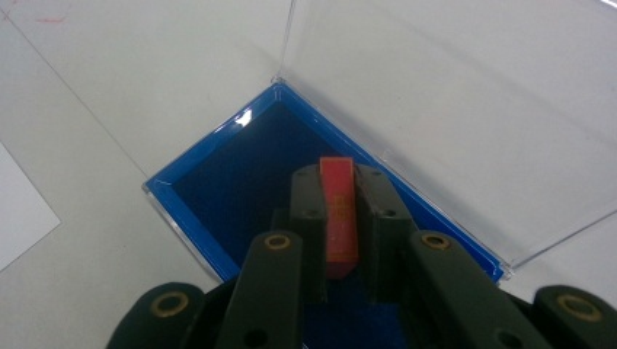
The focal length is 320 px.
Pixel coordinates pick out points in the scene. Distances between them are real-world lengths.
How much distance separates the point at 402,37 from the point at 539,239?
134 millimetres

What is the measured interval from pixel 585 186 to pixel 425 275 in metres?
0.144

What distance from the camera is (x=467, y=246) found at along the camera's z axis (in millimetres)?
126

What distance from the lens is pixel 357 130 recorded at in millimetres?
169

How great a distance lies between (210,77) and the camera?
187mm

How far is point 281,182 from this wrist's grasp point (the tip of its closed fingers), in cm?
3.6

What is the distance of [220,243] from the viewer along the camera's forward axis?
0.429ft

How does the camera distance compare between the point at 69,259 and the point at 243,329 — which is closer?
the point at 243,329

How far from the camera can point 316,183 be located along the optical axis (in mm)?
96

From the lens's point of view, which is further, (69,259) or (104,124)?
(104,124)

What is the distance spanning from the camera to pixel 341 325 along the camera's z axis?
0.384 ft

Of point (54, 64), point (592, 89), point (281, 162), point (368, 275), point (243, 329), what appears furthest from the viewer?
point (54, 64)

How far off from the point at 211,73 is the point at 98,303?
132 millimetres

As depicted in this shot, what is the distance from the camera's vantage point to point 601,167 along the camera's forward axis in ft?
0.509

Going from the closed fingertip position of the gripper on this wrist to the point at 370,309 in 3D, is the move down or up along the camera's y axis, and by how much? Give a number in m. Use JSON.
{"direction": "down", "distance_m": 0.044}

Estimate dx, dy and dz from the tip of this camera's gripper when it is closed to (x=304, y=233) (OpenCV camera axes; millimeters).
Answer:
(-10, 8, -35)

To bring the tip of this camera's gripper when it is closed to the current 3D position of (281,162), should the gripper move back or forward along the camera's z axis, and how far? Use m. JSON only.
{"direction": "forward", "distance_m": 0.033}

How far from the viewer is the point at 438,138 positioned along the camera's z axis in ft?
0.541

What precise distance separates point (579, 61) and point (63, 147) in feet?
0.970

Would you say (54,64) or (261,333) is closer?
(261,333)

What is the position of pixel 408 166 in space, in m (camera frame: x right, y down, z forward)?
(0.050, -0.004, 0.159)

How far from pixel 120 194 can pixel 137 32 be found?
11.4cm

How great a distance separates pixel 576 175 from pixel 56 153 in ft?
0.883

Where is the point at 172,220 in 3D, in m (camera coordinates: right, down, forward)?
(-0.059, 0.020, 0.136)

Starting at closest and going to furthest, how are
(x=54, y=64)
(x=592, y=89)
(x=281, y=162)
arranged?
1. (x=281, y=162)
2. (x=592, y=89)
3. (x=54, y=64)

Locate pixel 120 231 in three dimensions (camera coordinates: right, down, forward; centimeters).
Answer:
(-9.0, 2.8, 15.1)

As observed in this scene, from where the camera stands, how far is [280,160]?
0.146 metres
